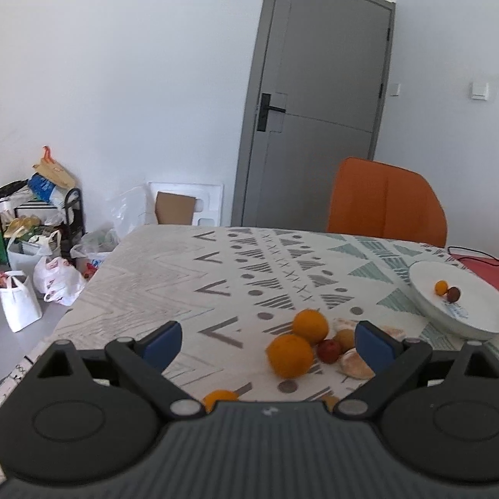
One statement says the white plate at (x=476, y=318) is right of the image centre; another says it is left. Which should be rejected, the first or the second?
the second

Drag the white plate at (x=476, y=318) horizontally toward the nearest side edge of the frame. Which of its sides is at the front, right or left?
right

